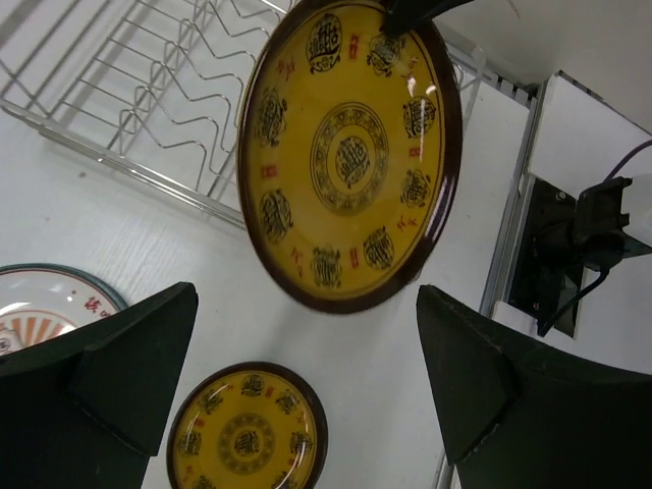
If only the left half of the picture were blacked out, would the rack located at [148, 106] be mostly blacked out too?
yes
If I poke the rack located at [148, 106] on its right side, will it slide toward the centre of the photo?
no
